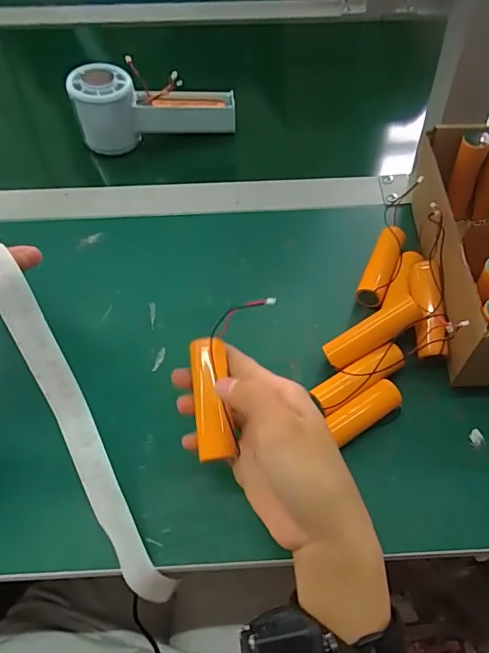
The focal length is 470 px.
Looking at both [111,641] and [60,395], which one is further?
[111,641]

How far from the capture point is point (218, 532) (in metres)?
0.282

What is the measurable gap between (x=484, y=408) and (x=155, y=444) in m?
0.232

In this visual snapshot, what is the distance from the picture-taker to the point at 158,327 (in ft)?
1.241

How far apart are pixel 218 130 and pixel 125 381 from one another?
0.292 m

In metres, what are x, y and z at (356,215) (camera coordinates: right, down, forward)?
(0.100, -0.094, 0.413)

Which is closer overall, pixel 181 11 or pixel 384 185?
pixel 384 185

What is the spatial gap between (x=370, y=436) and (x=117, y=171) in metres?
0.384

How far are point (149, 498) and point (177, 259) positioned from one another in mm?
205

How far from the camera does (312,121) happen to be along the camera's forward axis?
2.399 ft

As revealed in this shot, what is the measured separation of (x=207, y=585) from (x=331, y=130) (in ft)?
2.120

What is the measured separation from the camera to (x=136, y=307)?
38.8cm

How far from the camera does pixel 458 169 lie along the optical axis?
0.375 meters

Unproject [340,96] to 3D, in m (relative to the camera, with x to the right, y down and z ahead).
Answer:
(0.142, -0.326, 0.703)

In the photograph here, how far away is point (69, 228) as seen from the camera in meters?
0.443

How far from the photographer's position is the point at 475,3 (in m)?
0.312

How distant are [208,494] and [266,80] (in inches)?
23.73

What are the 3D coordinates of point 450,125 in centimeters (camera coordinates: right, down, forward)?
(16.1, -15.2, 36.6)

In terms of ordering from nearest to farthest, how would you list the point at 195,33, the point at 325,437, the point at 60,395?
the point at 325,437 → the point at 60,395 → the point at 195,33

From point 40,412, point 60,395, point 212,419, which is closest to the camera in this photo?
point 212,419

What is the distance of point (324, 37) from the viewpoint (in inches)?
25.60

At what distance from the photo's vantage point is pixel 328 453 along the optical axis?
21.3 centimetres

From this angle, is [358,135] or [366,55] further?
[358,135]
